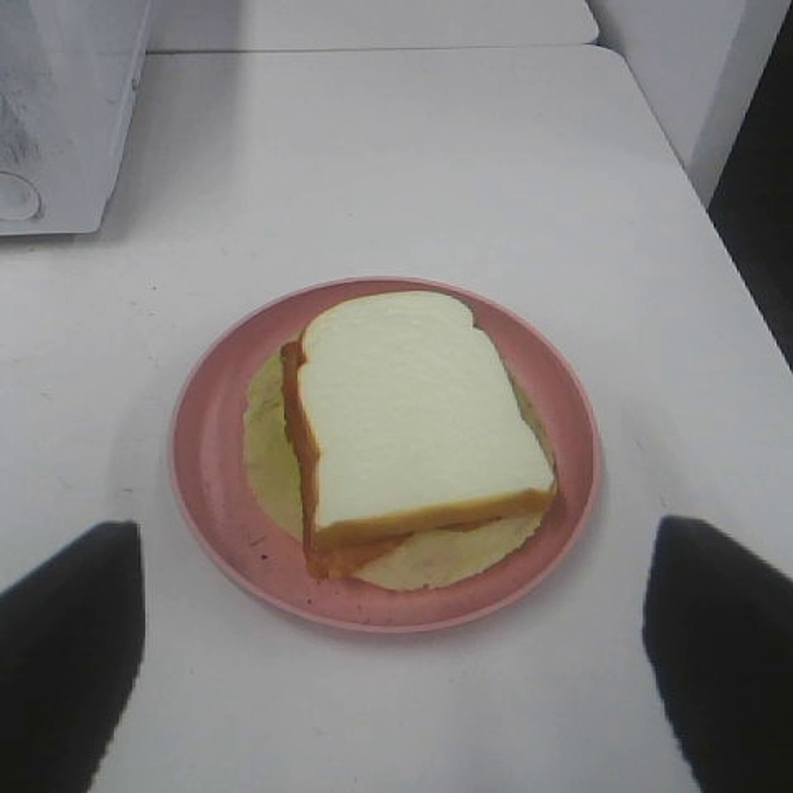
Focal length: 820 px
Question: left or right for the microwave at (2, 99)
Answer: Left.

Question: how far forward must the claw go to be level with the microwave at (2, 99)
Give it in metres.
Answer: 0.358 metres.

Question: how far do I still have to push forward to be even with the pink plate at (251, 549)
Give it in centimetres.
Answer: 22.5 centimetres.

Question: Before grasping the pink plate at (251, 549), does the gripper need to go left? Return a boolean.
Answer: True

